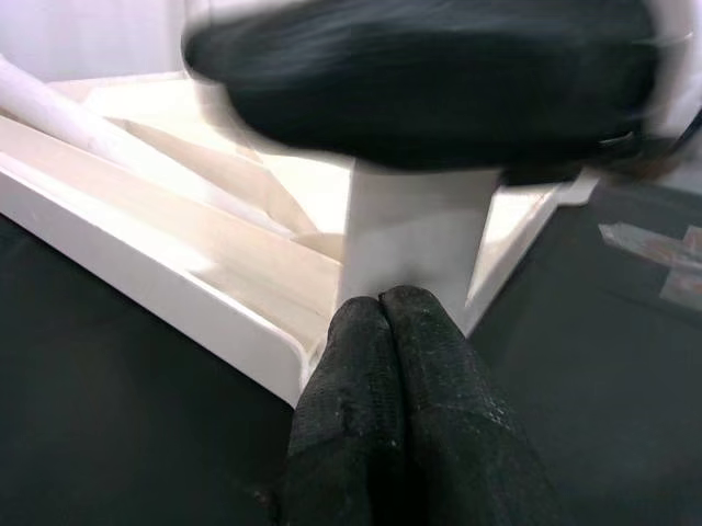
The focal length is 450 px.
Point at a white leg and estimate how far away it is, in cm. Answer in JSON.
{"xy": [415, 227], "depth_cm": 10.8}
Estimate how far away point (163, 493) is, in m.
0.146
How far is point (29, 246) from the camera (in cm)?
25.7
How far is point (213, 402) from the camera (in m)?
0.179
